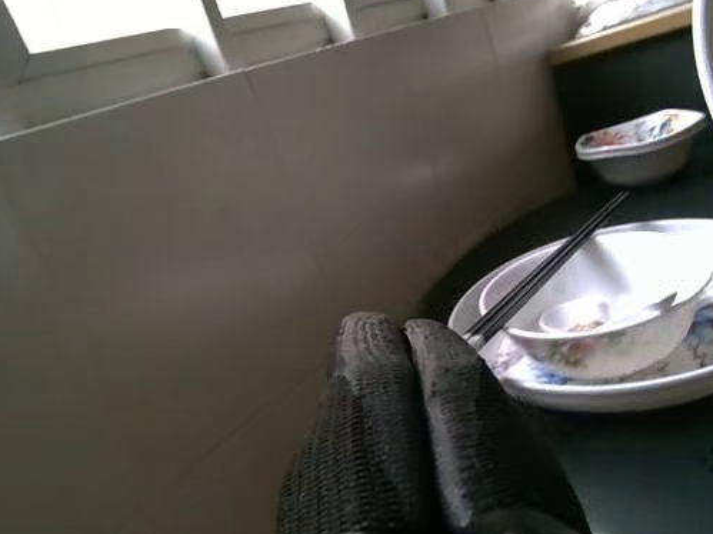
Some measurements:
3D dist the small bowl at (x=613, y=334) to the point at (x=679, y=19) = 587 mm.
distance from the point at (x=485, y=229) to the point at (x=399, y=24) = 277 mm.
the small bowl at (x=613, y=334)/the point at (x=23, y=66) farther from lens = The point at (x=23, y=66).
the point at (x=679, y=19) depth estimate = 700 mm.
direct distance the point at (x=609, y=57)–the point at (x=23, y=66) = 693 mm.
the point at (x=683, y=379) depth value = 266 mm.
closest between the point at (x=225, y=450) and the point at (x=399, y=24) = The point at (x=225, y=450).
